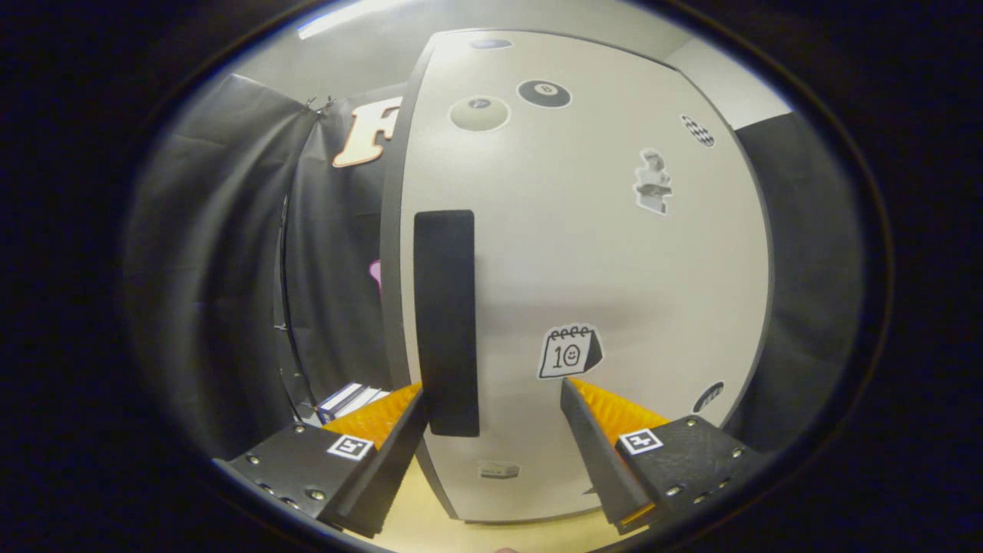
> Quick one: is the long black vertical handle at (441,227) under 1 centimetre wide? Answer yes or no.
no
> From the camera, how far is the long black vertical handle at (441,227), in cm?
approximately 11.3 centimetres
